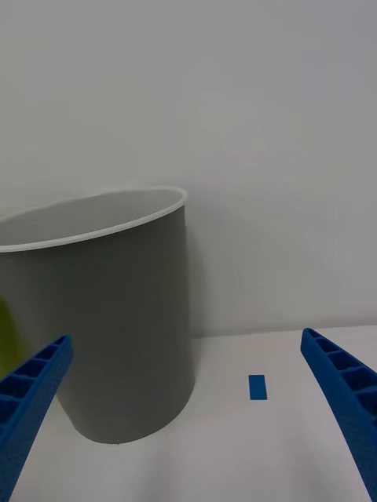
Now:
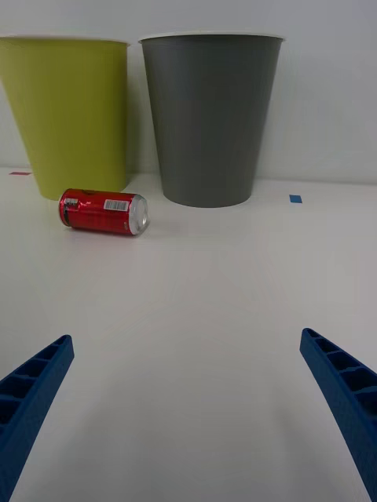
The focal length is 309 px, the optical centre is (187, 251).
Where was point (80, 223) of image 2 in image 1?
out of view
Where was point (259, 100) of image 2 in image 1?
[164, 295]
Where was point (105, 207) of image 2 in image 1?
out of view
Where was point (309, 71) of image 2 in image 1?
[241, 208]
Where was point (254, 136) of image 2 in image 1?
[171, 334]
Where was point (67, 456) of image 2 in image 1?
out of view
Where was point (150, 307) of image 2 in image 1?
out of view
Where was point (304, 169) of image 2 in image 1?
[266, 317]
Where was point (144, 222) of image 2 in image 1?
out of view
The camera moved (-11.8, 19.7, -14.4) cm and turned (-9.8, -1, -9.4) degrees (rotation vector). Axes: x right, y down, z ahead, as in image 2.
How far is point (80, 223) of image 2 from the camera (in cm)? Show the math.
Same point in image 1: out of view, so can't triangulate
Depth ≈ 39.8 cm
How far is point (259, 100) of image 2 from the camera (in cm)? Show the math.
Same point in image 1: (164, 295)
Lens distortion: small
Corrected for the turn = (164, 295) rotated by (9.8, 1, 9.4) degrees = (167, 238)
Shift in y = 238 - 100 = 138 px
Pixels from centre = 238 - 251 = -13 px
Depth = (focal length * move down - pixels from centre * move ahead) / shift = (309 * 19.7 - (-13) * (-14.4)) / 138 = (6087.3 - 187.2) / 138 = 5900.1 / 138 = 42.8 cm
